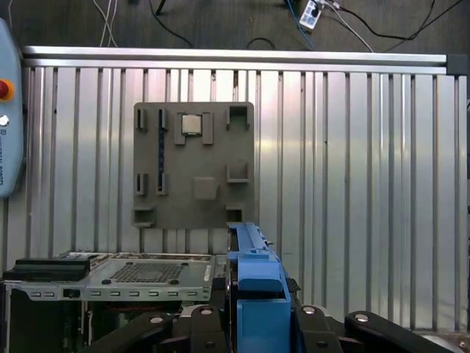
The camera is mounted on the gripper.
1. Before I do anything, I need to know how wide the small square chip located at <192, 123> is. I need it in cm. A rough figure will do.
3 cm.
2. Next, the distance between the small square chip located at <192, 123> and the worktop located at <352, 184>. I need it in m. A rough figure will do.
0.30 m.
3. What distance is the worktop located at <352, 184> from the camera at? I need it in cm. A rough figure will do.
51 cm.
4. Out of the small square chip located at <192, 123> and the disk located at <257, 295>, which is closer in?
The disk.
